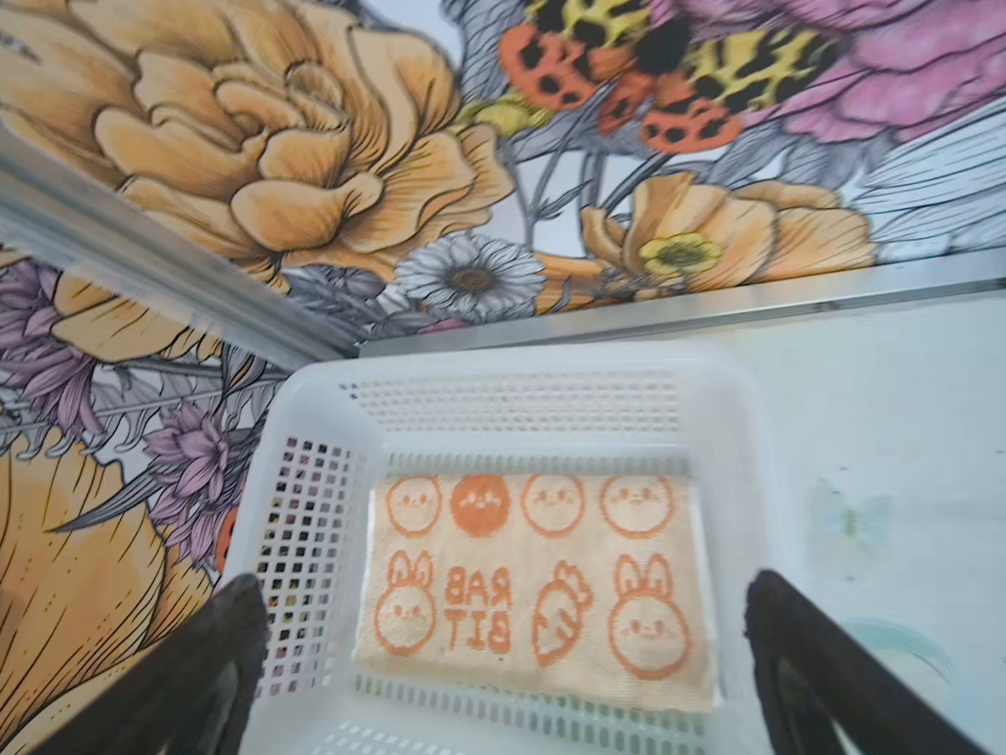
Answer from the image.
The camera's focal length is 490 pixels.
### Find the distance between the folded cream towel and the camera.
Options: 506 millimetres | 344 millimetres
344 millimetres

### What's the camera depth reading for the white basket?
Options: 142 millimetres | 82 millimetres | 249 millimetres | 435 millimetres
249 millimetres

